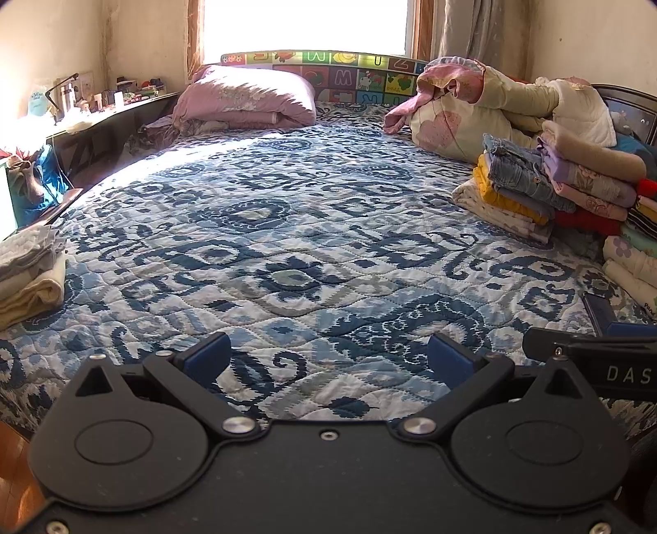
1. Depth reading at point (491, 441)?
A. 2.9 cm
B. 5.0 cm
C. 14.6 cm
D. 8.5 cm
B.
2. What's the camera's distance to the colourful alphabet mat @ (341, 74)?
A. 158.7 cm
B. 110.0 cm
C. 229.1 cm
A.
3. How far is the blue-and-white patterned quilt @ (287, 229) from me, looking through this camera?
A. 76.0 cm
B. 37.6 cm
C. 53.5 cm
C.
4. How much more remote from the camera is point (130, 48) than the folded pink blanket @ (246, 99)?
A. 97.0 cm
B. 21.1 cm
C. 35.1 cm
D. 58.3 cm
B.
5. For this image, determine the depth of point (113, 140).
A. 167.9 cm
B. 104.4 cm
A.
6. closest to cam between point (419, 208) and point (212, 18)?
A. point (419, 208)
B. point (212, 18)
A.
